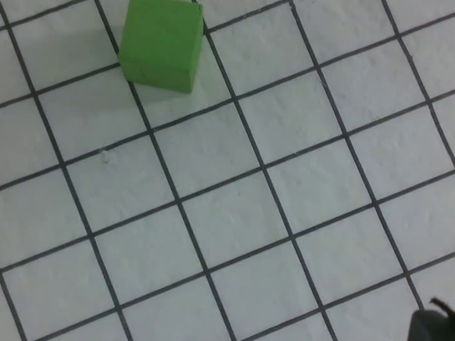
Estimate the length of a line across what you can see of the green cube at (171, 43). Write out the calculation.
Physical span ~ 3.7 cm
Edge pixels: (122, 34), (199, 49)
Span in the image = sqrt((199 - 122)**2 + (49 - 34)**2) = 78 px
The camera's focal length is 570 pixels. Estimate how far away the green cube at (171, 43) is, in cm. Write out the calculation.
Depth = focal length * physical span / span in the image = 570 * 3.7 / 78 = 27.0 cm
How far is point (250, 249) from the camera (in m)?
0.29
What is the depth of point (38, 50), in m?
0.30
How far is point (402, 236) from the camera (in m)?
0.30
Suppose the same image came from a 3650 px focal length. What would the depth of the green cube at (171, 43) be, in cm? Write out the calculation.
Depth = focal length * physical span / span in the image = 3650 * 3.7 / 78 = 173.1 cm
